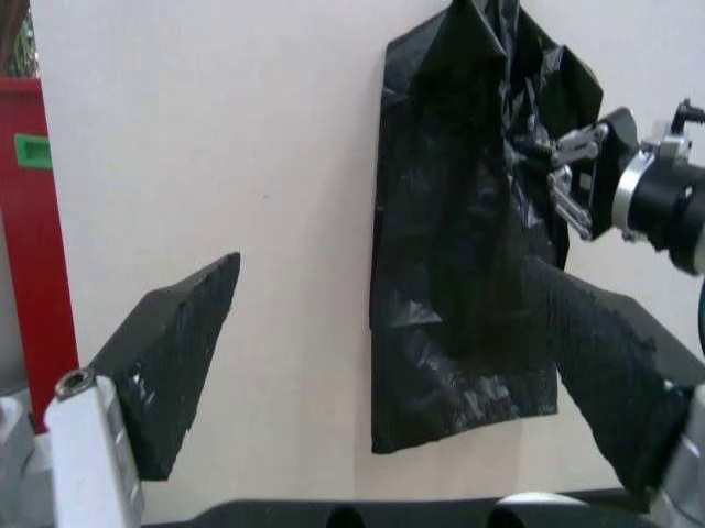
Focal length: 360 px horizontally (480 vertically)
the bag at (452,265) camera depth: 19.2 inches
